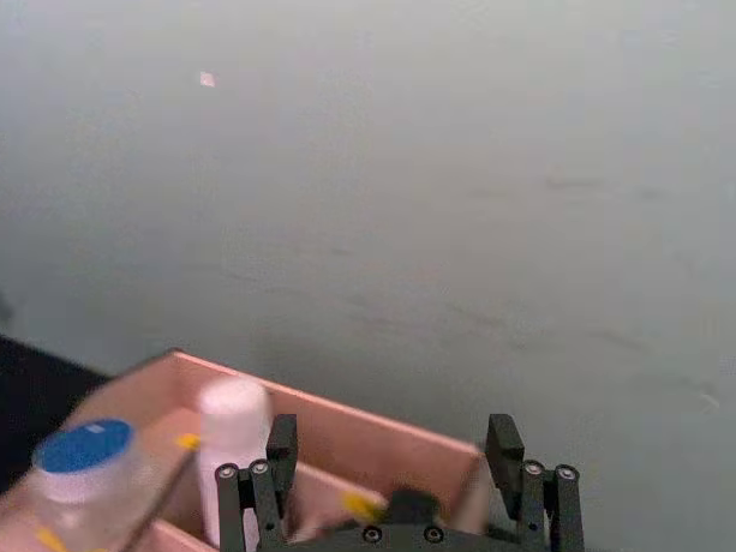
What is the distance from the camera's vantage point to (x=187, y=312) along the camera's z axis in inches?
20.70

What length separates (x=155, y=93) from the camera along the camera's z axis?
452 millimetres

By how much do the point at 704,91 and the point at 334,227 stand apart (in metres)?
0.27

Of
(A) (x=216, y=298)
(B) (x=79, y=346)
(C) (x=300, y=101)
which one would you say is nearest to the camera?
(C) (x=300, y=101)

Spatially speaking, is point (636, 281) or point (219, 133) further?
point (219, 133)

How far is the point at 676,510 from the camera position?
1.105ft

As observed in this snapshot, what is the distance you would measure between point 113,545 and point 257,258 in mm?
253

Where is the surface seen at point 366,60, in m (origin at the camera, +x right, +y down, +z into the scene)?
(-0.001, -0.158, 0.345)

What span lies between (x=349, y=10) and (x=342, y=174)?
11.8cm

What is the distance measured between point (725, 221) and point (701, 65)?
90mm

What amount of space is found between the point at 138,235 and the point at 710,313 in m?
0.53

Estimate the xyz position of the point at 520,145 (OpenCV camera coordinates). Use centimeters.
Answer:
(10.2, -8.7, 31.5)

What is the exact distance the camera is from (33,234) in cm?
62.8

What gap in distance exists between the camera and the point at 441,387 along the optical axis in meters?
0.40

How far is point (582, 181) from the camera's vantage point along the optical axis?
0.998 feet

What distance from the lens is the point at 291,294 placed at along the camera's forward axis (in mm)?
447

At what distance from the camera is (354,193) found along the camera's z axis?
0.38 metres

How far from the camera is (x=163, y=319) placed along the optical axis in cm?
54.9

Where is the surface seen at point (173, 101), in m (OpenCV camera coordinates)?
(-0.183, -0.165, 0.444)

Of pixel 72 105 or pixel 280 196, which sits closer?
pixel 280 196

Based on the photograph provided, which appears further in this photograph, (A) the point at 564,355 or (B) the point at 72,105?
(B) the point at 72,105

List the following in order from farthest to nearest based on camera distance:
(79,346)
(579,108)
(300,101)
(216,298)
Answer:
(79,346)
(216,298)
(300,101)
(579,108)

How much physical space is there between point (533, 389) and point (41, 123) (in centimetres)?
60.3
